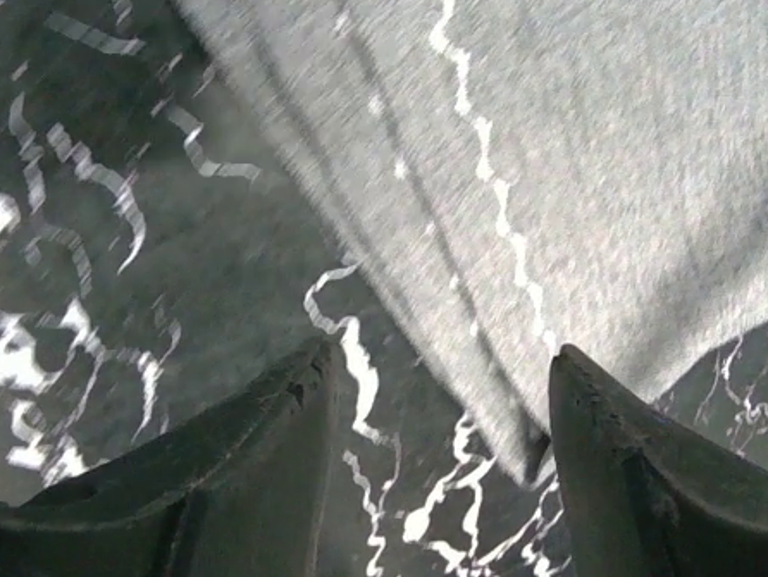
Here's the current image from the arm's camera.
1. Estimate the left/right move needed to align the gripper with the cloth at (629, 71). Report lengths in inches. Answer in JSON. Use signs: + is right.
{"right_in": 2}
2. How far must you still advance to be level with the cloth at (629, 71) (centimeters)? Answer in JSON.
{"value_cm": 9}
